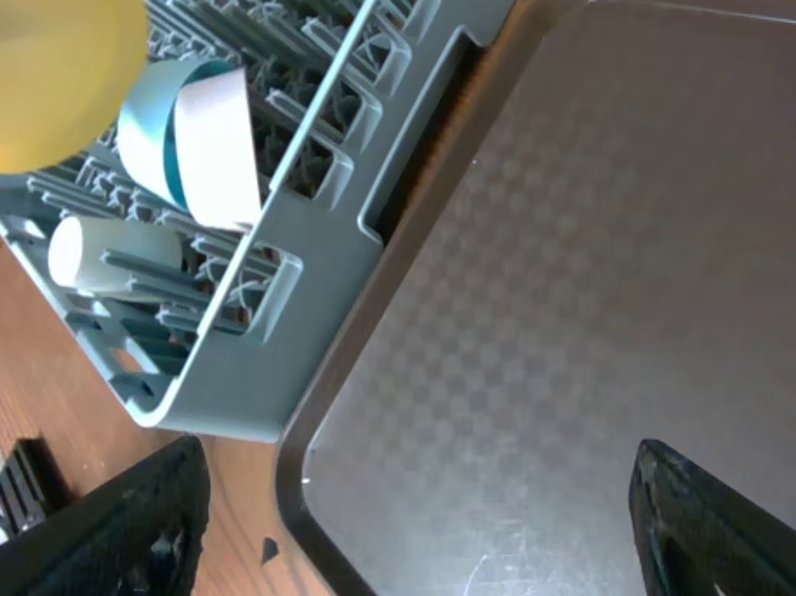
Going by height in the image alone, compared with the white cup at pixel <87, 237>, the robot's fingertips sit lower.
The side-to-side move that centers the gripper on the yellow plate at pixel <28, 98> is 264mm left.
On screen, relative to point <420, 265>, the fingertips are lower.
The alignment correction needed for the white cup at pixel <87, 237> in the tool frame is 257mm left and 80mm down.
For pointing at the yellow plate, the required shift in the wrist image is up.
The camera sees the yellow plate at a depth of 381mm.
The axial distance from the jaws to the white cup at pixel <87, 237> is 341mm.
